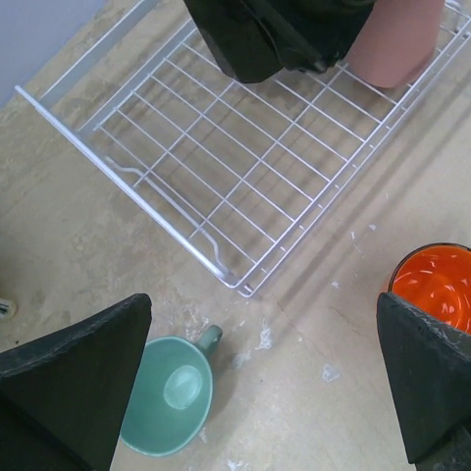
**The rack at (235, 166) — how far ahead of the fingertips along the approach axis?**
Estimated 26.9 cm.

**Which side would I find the rack at (235, 166) on relative to my fingers, left or right?**
Going by the photo, left.

